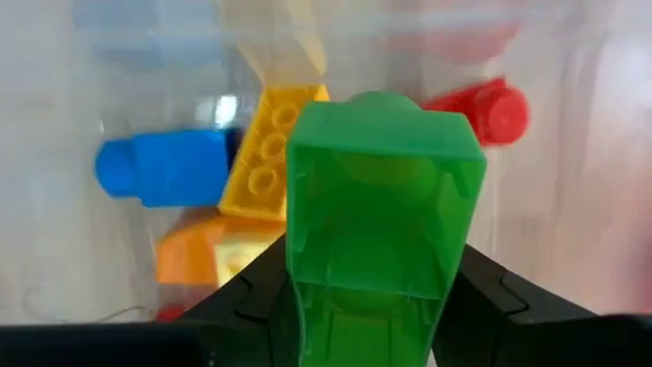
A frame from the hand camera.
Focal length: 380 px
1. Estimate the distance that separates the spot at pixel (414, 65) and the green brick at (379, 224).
~14.4cm
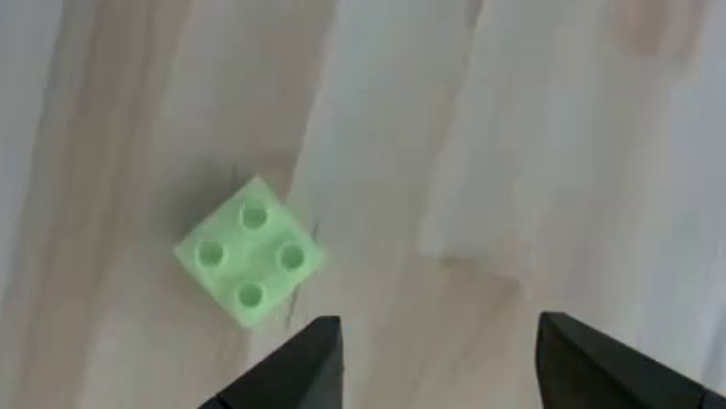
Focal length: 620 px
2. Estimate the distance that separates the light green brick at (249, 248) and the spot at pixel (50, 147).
~6.7cm
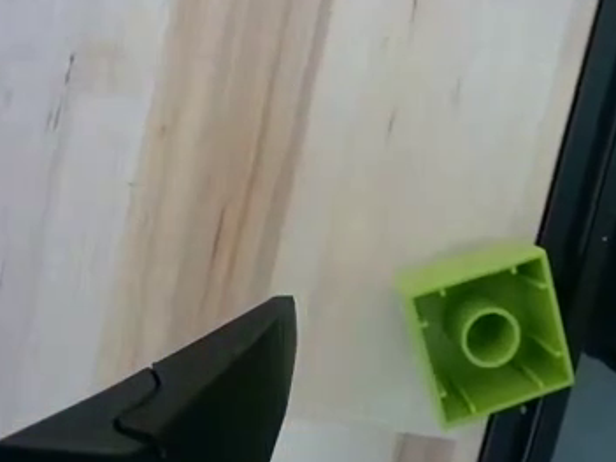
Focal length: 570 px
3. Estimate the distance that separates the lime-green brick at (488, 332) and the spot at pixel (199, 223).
~7.1cm
